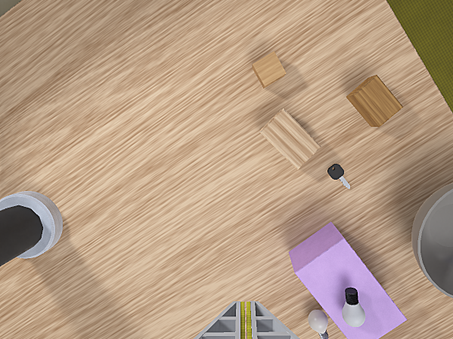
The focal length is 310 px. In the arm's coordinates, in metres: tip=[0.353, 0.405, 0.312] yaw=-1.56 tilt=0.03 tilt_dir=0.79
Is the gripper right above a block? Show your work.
Block: at (290, 138)
Spot straight below the gripper: (248, 175)
Offset right in the picture ≈ 0.051 m
Offset up in the picture ≈ 0.050 m
Picture right, in the arm's axes = (cos(yaw), sin(yaw)) = (cos(-1.56), sin(-1.56)) = (0.011, -1.000)
Picture up, in the arm's axes = (-sin(yaw), cos(yaw)) = (1.000, 0.011)
Move = offset right × picture right + offset up × picture up = 0.051 × (0.011, -1.000) + 0.050 × (1.000, 0.011) = (0.051, -0.050) m
New position = tip + move = (0.353, 0.405) + (0.051, -0.050) = (0.404, 0.355) m
Length of the move = √(0.051² + (-0.050)²) = 0.071 m
Lined up (within 0.02 m)? 0.071 ≥ 0.02, so no
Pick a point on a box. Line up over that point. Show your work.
Box: at (340, 272)
Spot straight below the gripper: (248, 175)
Offset right in the picture ≈ 0.108 m
Offset up in the picture ≈ -0.107 m
Picture right, in the arm's axes = (cos(yaw), sin(yaw)) = (cos(-1.56), sin(-1.56)) = (0.011, -1.000)
Picture up, in the arm's axes = (-sin(yaw), cos(yaw)) = (1.000, 0.011)
Move = offset right × picture right + offset up × picture up = 0.108 × (0.011, -1.000) + (-0.107) × (1.000, 0.011) = (-0.106, -0.109) m
New position = tip + move = (0.353, 0.405) + (-0.106, -0.109) = (0.247, 0.296) m
Length of the move = √((-0.106)² + (-0.109)²) = 0.152 m
Lined up before moving (within 0.02 m)? 0.152 ≥ 0.02, so no
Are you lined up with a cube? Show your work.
Cube: at (268, 69)
Spot straight below the gripper: (248, 175)
Offset right in the picture ≈ 0.025 m
Offset up in the picture ≈ 0.132 m
Picture right, in the arm's axes = (cos(yaw), sin(yaw)) = (cos(-1.56), sin(-1.56)) = (0.011, -1.000)
Picture up, in the arm's axes = (-sin(yaw), cos(yaw)) = (1.000, 0.011)
Move = offset right × picture right + offset up × picture up = 0.025 × (0.011, -1.000) + 0.132 × (1.000, 0.011) = (0.132, -0.024) m
New position = tip + move = (0.353, 0.405) + (0.132, -0.024) = (0.485, 0.381) m
Length of the move = √(0.132² + (-0.024)²) = 0.134 m
Lined up (within 0.02 m)? 0.134 ≥ 0.02, so no
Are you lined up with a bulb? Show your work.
Bulb: at (352, 309)
Spot straight below the gripper: (248, 175)
Offset right in the picture ≈ 0.116 m
Offset up in the picture ≈ -0.140 m
Picture right, in the arm's axes = (cos(yaw), sin(yaw)) = (cos(-1.56), sin(-1.56)) = (0.011, -1.000)
Picture up, in the arm's axes = (-sin(yaw), cos(yaw)) = (1.000, 0.011)
Move = offset right × picture right + offset up × picture up = 0.116 × (0.011, -1.000) + (-0.140) × (1.000, 0.011) = (-0.139, -0.118) m
New position = tip + move = (0.353, 0.405) + (-0.139, -0.118) = (0.214, 0.287) m
Length of the move = √((-0.139)² + (-0.118)²) = 0.182 m
Lined up (within 0.02 m)? 0.182 ≥ 0.02, so no
